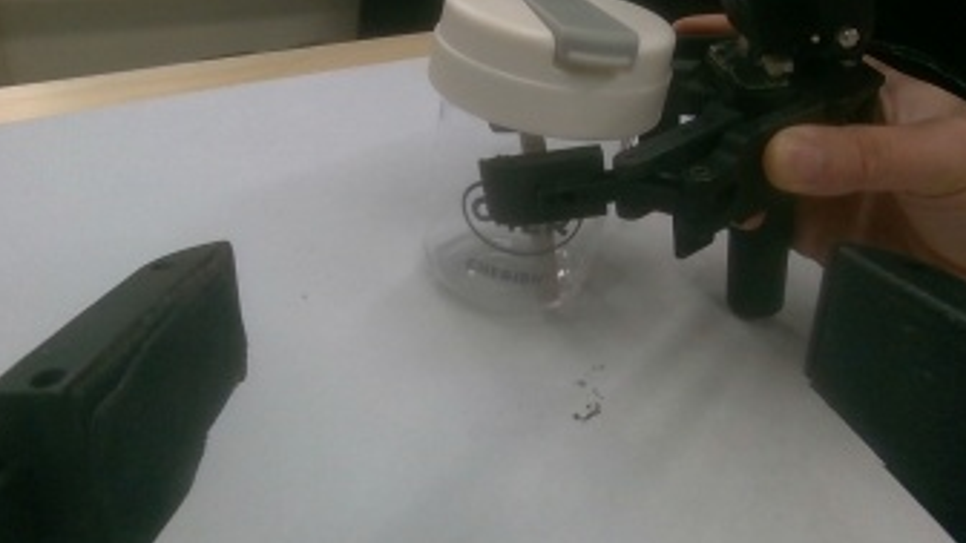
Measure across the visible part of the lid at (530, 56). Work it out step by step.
Real size ≈ 7.5 cm
Edge pixels: (436, 39), (668, 81)
Size in pixels = sqrt((668 - 436)^2 + (81 - 39)^2) = 236 px
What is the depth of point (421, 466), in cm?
19.0
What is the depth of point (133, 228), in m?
0.267
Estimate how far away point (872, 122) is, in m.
0.203
